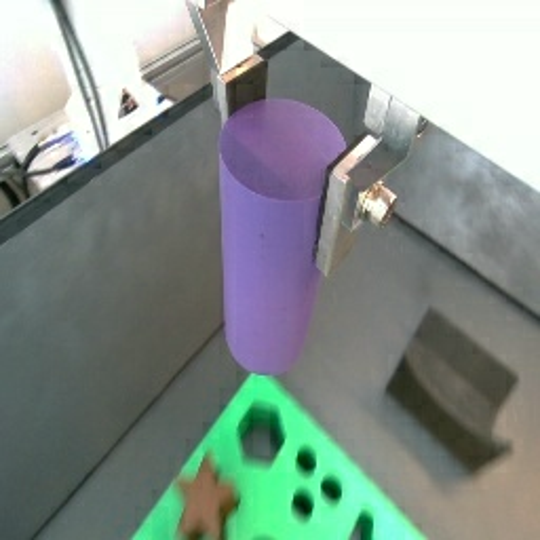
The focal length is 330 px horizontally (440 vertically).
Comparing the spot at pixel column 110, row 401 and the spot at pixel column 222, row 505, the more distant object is the spot at pixel column 110, row 401.
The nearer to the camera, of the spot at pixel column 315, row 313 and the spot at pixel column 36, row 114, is the spot at pixel column 315, row 313.
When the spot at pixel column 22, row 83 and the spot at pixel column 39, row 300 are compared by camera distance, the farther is the spot at pixel column 22, row 83.
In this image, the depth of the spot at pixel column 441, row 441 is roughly 39.5cm.
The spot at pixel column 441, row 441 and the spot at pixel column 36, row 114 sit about 91.4cm from each other.
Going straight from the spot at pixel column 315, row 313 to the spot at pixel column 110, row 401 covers 28.5cm.
